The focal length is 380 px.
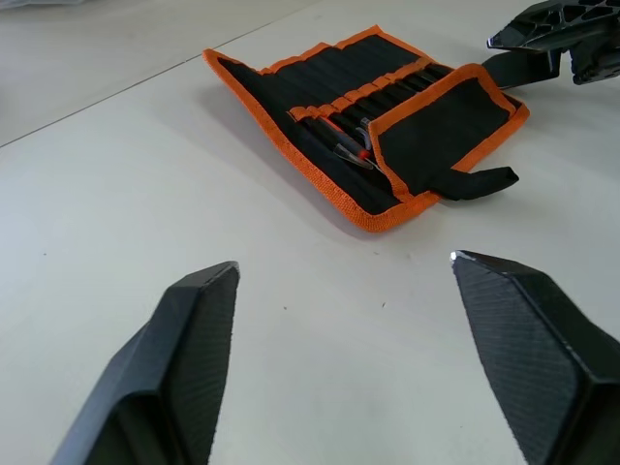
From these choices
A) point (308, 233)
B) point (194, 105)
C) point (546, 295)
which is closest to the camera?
point (546, 295)

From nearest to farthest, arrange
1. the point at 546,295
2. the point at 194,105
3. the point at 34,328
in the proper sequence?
1. the point at 546,295
2. the point at 34,328
3. the point at 194,105

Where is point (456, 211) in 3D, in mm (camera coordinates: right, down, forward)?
(86, -11, 221)

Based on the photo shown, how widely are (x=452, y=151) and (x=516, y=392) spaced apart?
206 millimetres

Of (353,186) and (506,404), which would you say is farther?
(353,186)

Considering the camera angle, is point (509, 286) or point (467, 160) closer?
point (509, 286)

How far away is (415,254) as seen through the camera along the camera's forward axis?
19.7 centimetres

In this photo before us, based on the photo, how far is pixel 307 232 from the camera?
19.6 centimetres

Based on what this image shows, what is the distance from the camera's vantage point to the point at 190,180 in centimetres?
20.7

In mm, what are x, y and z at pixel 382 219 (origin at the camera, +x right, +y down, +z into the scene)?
(39, -6, 207)

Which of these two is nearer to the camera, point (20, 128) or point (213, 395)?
point (213, 395)

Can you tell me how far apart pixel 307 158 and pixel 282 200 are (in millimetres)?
31

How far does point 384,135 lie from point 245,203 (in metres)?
0.105

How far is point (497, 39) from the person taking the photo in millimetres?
257

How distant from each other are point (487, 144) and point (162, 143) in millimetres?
215

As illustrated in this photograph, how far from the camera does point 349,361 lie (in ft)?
0.509

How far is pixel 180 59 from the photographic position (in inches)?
11.07

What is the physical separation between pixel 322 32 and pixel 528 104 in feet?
0.615

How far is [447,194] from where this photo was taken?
0.226m

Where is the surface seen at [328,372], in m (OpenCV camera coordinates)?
(0.008, 0.056, 0.150)

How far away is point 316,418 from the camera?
13.9 centimetres

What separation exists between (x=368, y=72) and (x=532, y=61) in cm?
12.6

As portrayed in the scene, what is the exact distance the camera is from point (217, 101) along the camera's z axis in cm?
25.4
